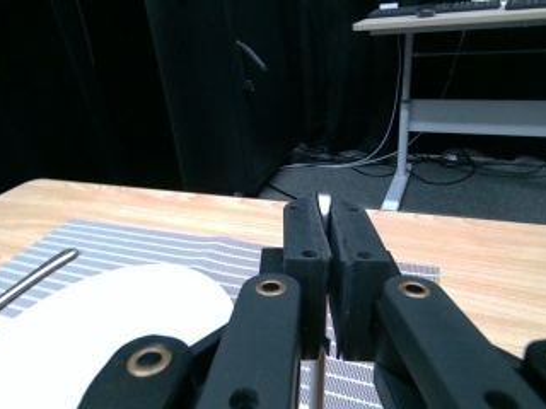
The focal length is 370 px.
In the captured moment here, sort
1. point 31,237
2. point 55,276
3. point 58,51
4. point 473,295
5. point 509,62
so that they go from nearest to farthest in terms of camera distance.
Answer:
point 473,295 < point 55,276 < point 31,237 < point 58,51 < point 509,62

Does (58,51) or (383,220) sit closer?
(383,220)

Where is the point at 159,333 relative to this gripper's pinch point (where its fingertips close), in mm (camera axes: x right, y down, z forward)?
(-103, 95, 184)

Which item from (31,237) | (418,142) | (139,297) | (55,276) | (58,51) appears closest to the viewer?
(139,297)

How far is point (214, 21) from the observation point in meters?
1.341

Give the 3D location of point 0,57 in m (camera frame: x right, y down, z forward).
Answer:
(-0.874, -0.476, 1.225)

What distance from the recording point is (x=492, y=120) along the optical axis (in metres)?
1.457

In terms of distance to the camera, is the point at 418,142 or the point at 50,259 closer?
the point at 50,259

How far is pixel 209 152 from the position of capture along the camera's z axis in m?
1.588

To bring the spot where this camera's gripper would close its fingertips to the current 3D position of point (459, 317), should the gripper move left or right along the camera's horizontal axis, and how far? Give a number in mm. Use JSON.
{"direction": "right", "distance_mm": 17}

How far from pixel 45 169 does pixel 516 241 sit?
1.526 m

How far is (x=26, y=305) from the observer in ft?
1.159

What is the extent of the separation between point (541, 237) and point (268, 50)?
1547 millimetres

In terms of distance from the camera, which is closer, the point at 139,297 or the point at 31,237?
the point at 139,297

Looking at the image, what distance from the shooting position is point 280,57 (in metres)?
1.794

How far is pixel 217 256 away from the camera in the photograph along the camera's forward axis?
0.377 meters

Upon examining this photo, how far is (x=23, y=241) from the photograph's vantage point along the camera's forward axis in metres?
0.461

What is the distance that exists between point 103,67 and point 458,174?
1556 mm

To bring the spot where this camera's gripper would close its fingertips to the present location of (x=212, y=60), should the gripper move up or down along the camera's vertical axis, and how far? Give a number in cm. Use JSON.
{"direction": "up", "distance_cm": 54.9}

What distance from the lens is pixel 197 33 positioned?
1.371m

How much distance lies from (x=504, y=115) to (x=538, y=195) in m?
0.361

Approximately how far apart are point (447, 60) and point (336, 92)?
545 millimetres

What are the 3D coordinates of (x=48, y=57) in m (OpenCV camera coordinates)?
(-0.764, -0.504, 1.292)

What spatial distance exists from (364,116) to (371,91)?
5.44 inches

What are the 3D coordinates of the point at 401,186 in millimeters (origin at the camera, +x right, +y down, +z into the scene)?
(571, -79, 1615)

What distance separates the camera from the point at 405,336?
60 millimetres

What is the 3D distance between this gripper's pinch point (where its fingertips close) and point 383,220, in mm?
300
